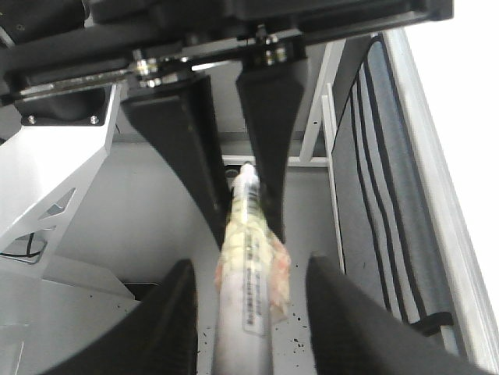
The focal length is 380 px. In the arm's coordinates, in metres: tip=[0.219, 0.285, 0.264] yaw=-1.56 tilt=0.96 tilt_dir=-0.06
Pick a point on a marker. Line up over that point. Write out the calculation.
Marker: at (249, 266)
Spot straight below the gripper: (255, 283)
Gap right in the picture ≈ -0.003 m
Gap up in the picture ≈ 0.000 m
Picture right, in the arm's axes = (cos(yaw), sin(yaw)) = (cos(-1.56), sin(-1.56)) = (0.011, -1.000)
Picture up, in the arm's axes = (-sin(yaw), cos(yaw)) = (1.000, 0.011)
Move = gap right × picture right + gap up × picture up = -0.003 × (0.011, -1.000) + 0.000 × (1.000, 0.011) = (0.000, 0.003) m
Target = tip + move = (0.219, 0.285) + (0.000, 0.003) = (0.219, 0.288) m
Length of the move = √(0.000² + 0.003²) = 0.003 m
Lined up already (within 0.02 m)? 0.003 < 0.02, so yes
